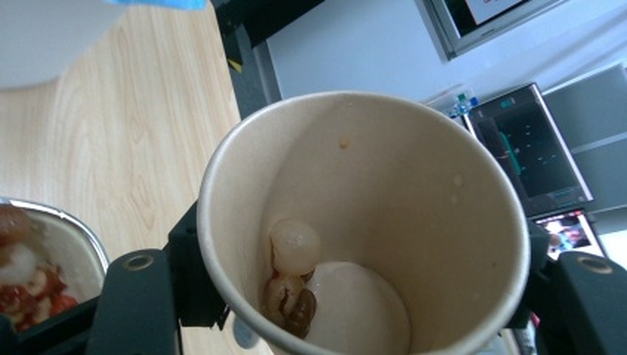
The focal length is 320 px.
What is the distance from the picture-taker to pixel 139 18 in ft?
1.40

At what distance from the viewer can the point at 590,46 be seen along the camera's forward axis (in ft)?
4.34

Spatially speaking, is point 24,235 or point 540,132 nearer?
point 24,235

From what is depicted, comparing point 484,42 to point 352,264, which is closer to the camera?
point 352,264

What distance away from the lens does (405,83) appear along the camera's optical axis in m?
1.43

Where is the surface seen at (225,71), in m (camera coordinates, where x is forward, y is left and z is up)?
(0.543, 0.148, 0.179)

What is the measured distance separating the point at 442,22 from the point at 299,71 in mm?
728

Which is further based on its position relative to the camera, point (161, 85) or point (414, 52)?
point (414, 52)

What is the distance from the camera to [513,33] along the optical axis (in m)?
1.22

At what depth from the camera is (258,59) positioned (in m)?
1.85

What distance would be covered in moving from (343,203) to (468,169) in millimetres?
52

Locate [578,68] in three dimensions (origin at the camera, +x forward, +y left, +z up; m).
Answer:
(1.525, -1.273, 0.519)

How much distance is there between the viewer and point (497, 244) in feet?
0.24

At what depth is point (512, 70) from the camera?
1.34 m

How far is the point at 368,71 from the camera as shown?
1516 mm

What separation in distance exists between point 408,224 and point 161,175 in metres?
0.33

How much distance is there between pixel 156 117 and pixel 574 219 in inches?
67.47
